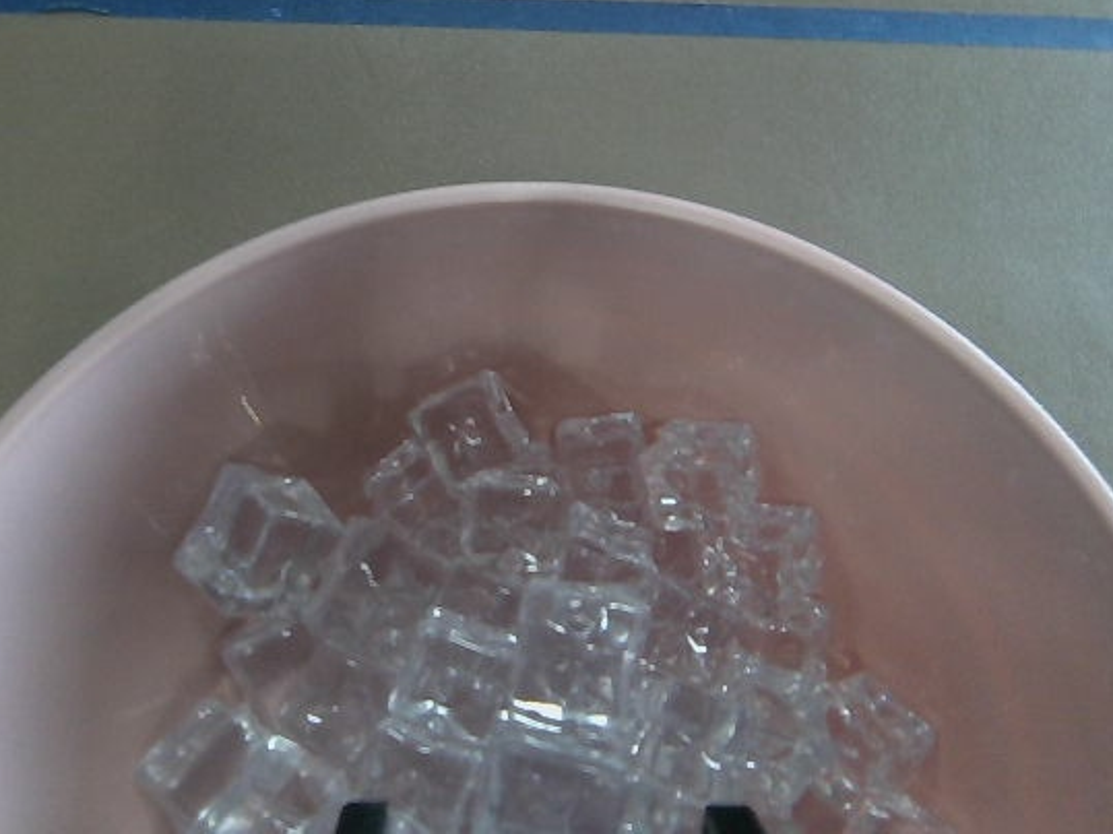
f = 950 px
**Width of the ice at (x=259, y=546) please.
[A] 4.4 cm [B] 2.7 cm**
[B]

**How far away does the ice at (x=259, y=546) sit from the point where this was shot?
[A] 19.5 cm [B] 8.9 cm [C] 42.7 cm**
[A]

